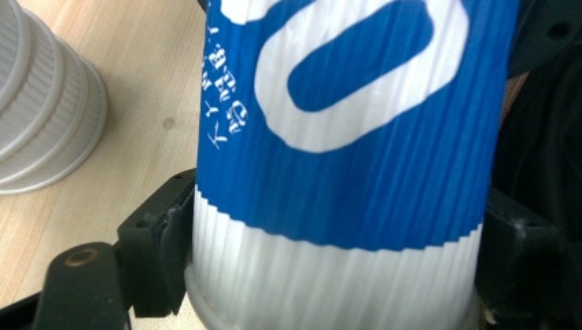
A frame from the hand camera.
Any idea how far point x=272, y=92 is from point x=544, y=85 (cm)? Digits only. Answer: 22.9
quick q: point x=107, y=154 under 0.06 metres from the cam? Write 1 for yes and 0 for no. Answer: 0
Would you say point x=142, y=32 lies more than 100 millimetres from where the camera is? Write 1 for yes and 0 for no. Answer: 1
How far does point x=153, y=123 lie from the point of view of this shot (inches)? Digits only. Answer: 5.7
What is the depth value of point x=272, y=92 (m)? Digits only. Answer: 0.039
